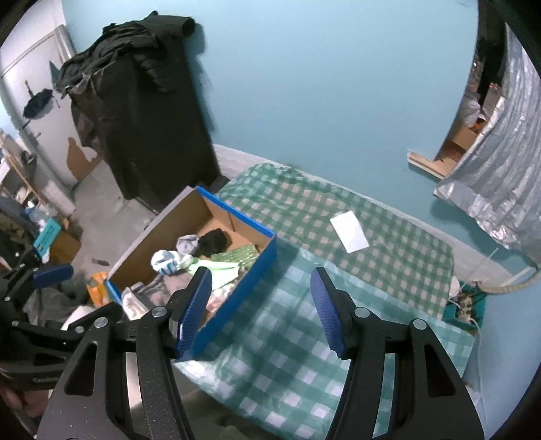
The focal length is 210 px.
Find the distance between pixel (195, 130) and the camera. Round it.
Close to 40 in.

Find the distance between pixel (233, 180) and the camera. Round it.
Close to 43 in.

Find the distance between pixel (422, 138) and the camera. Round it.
Close to 20 in.

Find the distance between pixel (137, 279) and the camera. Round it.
Close to 16 in.

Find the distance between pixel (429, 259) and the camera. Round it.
Close to 28 in.

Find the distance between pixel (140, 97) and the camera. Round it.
Close to 25 in.

